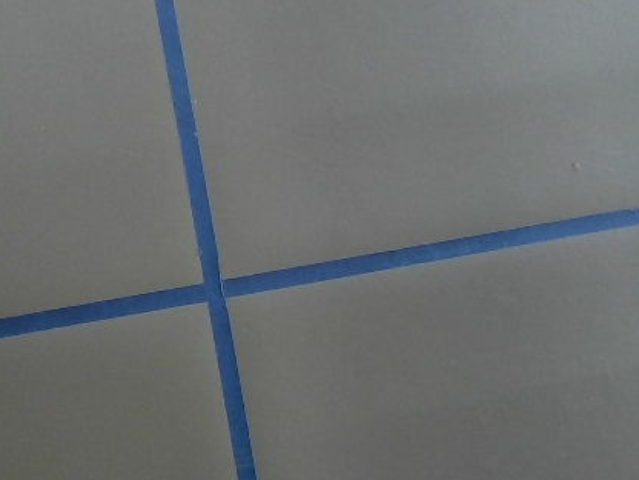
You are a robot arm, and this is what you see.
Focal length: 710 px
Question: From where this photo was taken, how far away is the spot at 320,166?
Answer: Approximately 38.4 cm.

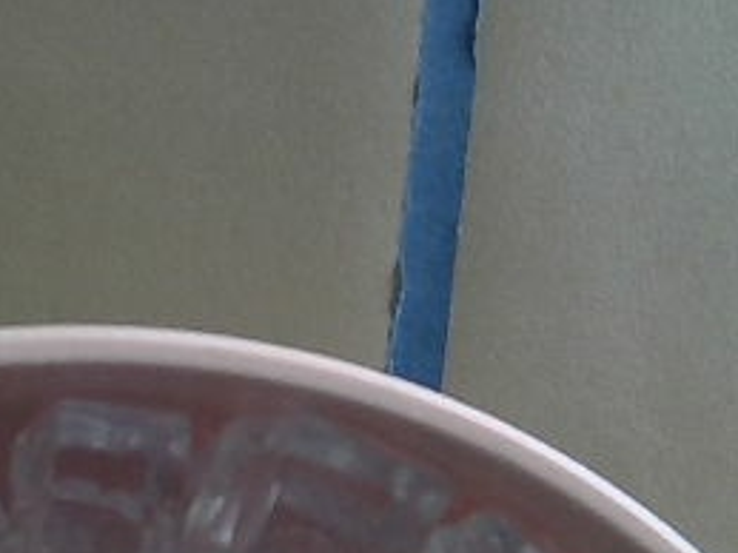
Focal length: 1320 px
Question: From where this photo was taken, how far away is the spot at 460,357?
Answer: Approximately 24.0 cm.

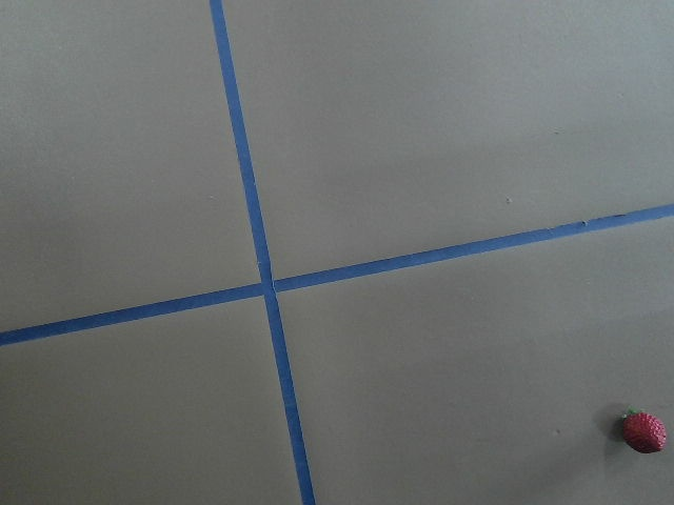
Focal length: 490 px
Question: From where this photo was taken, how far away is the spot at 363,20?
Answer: Approximately 40.4 cm.

